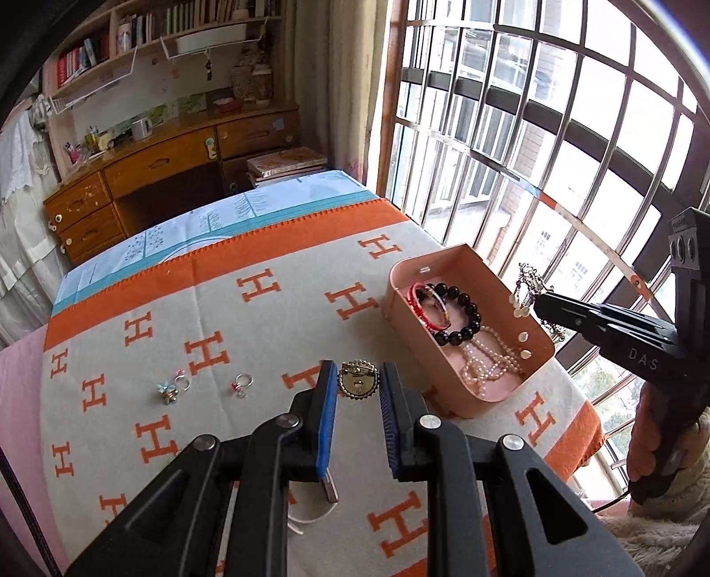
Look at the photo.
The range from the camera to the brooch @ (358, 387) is 12.8 cm.
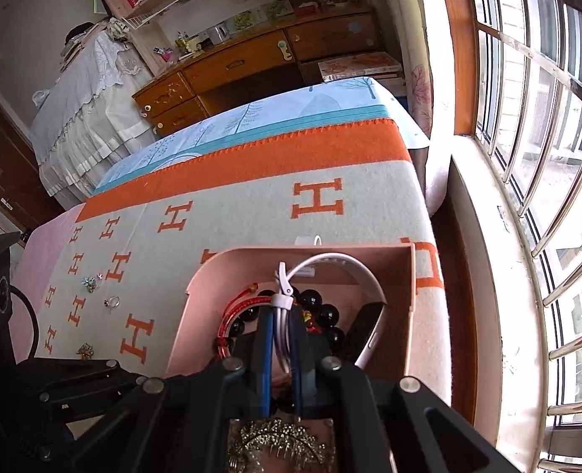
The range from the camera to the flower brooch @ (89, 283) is 27.3 cm.
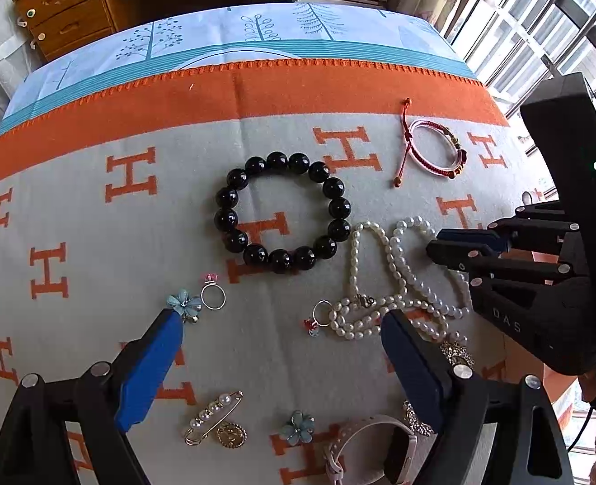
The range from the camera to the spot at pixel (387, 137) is 22.1 cm.
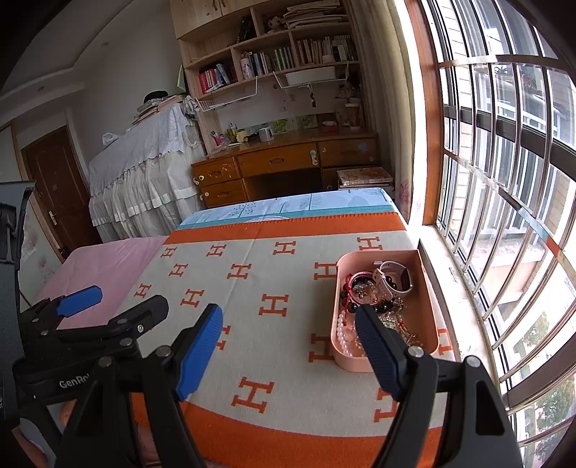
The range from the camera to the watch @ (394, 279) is 32.6 cm.
